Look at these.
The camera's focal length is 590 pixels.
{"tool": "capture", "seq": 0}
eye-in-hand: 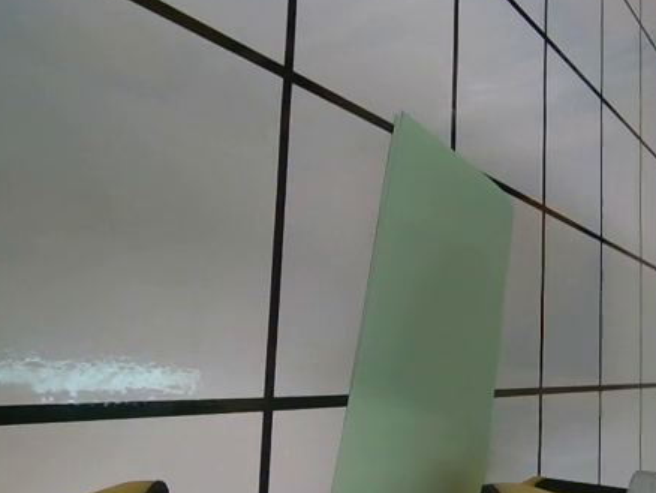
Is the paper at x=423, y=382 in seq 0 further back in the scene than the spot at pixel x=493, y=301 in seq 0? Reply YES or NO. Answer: NO
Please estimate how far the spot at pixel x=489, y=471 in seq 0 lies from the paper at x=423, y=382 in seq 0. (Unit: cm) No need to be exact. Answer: 7 cm
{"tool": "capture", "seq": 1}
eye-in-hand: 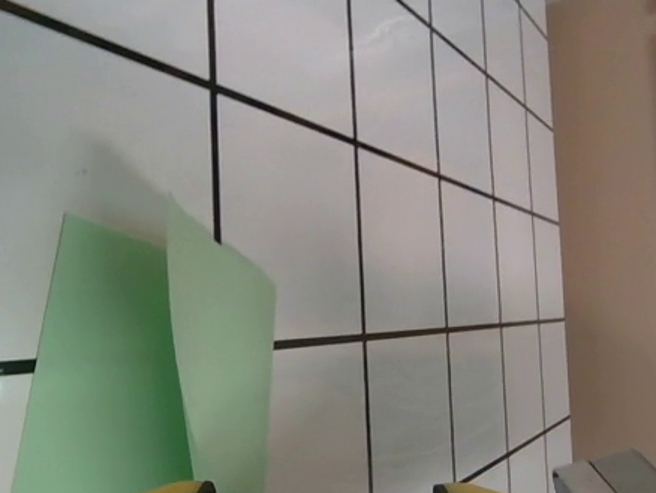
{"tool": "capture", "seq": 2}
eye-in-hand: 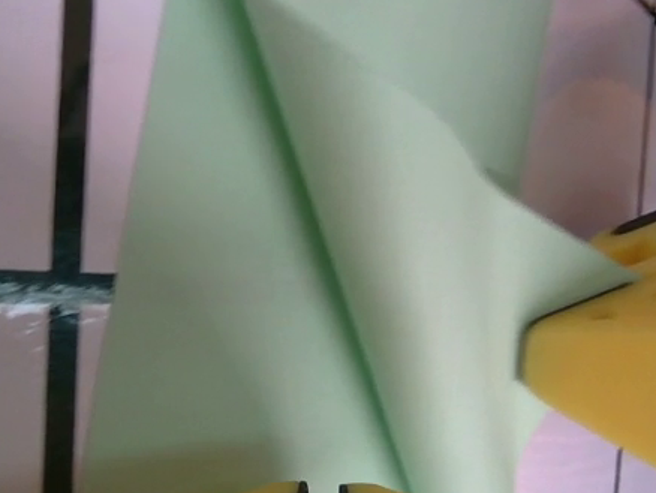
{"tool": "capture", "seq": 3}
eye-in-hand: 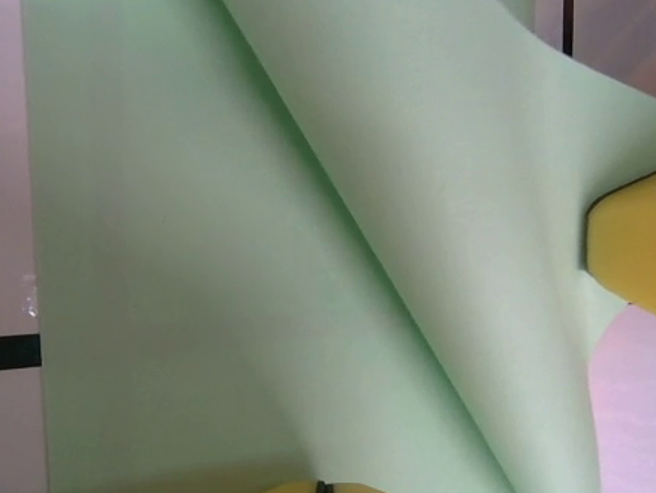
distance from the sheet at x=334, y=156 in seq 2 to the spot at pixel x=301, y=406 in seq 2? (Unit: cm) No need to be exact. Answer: 4 cm
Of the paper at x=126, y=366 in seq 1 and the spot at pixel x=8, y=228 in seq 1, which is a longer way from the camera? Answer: The paper at x=126, y=366 in seq 1
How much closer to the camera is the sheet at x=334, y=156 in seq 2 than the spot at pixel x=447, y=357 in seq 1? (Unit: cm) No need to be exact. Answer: 28 cm
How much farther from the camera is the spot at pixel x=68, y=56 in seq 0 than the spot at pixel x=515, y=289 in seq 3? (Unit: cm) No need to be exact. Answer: 4 cm
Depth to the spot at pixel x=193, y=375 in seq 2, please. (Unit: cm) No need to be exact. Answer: 9 cm
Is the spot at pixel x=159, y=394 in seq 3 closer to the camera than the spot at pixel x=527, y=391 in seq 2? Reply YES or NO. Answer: YES
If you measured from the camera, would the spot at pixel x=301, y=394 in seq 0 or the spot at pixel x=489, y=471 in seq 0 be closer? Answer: The spot at pixel x=301, y=394 in seq 0
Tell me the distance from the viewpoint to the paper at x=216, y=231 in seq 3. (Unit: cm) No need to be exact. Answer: 8 cm
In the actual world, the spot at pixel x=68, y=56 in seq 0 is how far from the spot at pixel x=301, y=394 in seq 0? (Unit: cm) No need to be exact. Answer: 11 cm
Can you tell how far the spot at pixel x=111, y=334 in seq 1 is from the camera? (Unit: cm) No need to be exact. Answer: 18 cm
